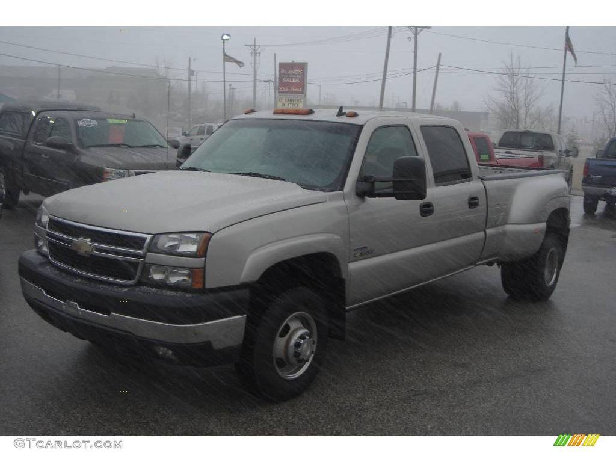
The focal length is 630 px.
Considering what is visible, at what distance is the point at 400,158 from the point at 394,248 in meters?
0.82

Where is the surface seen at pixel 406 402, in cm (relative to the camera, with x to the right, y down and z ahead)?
(64, 112, 414)

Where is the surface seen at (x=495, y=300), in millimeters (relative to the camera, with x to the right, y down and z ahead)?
(2040, 757, 6906)

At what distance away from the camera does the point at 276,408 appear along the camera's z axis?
13.1 ft

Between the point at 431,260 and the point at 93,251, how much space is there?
2742 mm

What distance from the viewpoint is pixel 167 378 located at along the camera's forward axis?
172 inches

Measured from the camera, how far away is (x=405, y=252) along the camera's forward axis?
4.98 m

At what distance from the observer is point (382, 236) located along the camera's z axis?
4.72 m

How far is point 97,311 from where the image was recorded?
12.1ft

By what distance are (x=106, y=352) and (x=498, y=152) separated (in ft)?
48.0

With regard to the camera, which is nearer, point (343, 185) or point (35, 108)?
point (343, 185)

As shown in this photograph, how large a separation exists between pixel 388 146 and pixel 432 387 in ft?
6.16

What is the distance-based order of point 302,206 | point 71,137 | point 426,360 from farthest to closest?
1. point 71,137
2. point 426,360
3. point 302,206

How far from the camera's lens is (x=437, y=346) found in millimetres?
5305

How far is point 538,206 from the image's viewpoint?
6438 millimetres

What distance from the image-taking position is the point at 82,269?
387 centimetres

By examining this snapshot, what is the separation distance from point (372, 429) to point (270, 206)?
146 centimetres

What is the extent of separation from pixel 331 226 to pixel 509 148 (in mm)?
15633

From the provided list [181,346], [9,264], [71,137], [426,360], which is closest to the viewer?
[181,346]

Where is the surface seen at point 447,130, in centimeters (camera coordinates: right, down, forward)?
(128, -92, 582)

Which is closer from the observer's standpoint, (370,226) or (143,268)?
(143,268)

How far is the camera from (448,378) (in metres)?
4.61
